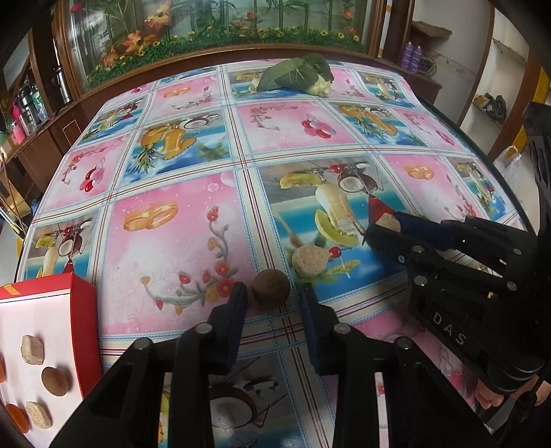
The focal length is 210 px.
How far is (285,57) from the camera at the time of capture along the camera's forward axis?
84.4 cm

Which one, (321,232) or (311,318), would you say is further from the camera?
(321,232)

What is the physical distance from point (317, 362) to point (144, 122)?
36.1 centimetres

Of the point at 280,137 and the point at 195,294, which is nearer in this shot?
the point at 195,294

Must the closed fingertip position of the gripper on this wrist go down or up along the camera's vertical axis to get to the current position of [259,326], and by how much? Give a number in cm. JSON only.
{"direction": "down", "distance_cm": 2.0}

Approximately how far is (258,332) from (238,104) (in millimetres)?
294

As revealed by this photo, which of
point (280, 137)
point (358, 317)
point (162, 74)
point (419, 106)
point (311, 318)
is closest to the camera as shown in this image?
point (311, 318)

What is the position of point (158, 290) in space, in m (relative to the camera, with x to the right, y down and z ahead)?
(-0.078, 0.039, 0.126)

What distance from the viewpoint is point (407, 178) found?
19.3 centimetres

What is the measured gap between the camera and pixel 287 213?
0.162 meters

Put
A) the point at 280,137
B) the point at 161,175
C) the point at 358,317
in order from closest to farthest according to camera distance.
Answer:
1. the point at 358,317
2. the point at 161,175
3. the point at 280,137

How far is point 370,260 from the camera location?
14.2cm

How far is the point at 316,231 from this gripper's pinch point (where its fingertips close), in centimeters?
5.4

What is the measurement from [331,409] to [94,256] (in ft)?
0.691

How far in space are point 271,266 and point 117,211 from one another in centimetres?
15.3

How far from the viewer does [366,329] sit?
115mm

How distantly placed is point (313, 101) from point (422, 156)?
185 mm

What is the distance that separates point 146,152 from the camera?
207 mm

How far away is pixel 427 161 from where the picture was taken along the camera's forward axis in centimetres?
21.8

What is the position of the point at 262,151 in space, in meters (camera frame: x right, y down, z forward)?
(-0.011, -0.081, 0.202)

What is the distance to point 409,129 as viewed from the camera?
267 mm

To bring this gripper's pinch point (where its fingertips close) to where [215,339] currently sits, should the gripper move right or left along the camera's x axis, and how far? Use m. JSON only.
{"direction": "left", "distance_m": 0.023}

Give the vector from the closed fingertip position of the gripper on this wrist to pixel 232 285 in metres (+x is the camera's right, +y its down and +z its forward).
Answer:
(-0.026, -0.002, 0.001)

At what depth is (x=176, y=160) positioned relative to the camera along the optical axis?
196mm

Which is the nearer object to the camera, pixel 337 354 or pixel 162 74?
pixel 337 354

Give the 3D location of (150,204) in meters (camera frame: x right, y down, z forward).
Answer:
(-0.108, -0.026, 0.164)

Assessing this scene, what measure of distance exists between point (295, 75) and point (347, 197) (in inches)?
10.00
